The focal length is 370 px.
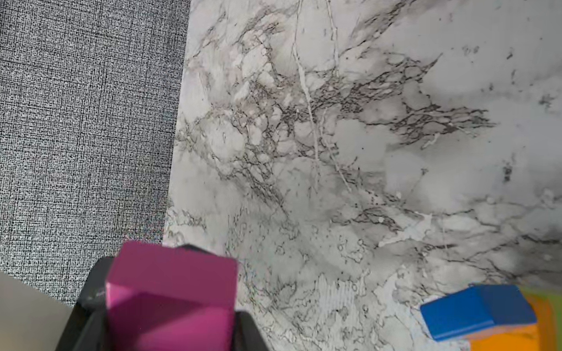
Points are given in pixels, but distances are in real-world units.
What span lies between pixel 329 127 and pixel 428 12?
0.12 metres

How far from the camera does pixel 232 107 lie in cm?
52.5

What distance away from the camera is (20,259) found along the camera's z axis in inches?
24.35

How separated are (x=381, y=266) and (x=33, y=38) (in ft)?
2.16

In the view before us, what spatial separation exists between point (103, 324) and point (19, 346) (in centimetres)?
9.8

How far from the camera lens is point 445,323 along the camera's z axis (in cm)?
20.1

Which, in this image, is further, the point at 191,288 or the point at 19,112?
the point at 19,112

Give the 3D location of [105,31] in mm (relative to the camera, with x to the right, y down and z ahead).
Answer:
(-347, -270, 660)

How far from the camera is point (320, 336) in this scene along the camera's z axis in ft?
1.21

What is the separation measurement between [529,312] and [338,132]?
0.624 feet

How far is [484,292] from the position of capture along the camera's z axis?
19.3 centimetres

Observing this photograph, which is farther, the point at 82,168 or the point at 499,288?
the point at 82,168

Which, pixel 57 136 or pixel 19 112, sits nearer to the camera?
pixel 19 112

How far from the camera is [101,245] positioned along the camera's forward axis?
707 millimetres

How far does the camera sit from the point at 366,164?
337 millimetres

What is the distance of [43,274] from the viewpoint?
647 millimetres

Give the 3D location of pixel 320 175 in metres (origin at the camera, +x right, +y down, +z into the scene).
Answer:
(0.033, -0.001, 0.379)

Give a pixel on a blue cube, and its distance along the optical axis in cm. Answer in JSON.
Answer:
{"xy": [480, 312], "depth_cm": 18.9}
